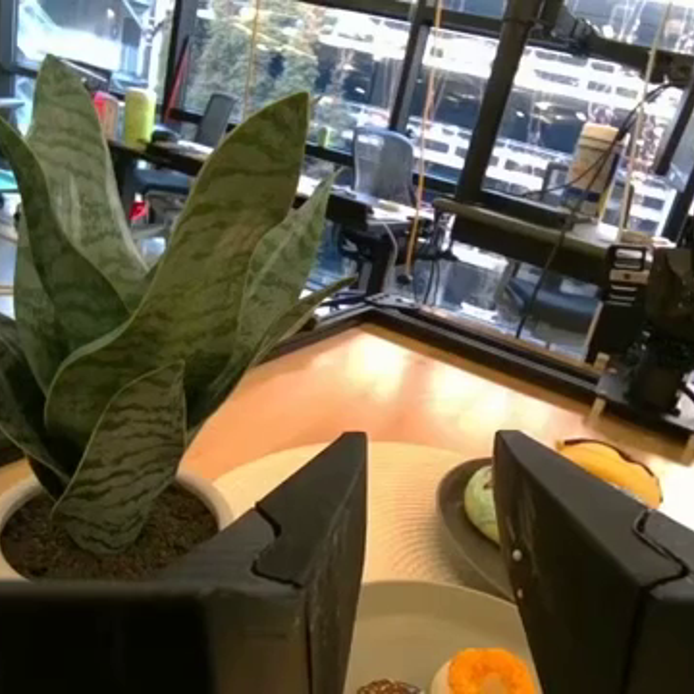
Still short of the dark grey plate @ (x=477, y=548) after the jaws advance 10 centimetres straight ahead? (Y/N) Y
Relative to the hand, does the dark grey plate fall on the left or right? Right
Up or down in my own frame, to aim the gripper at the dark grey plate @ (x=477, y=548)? Down
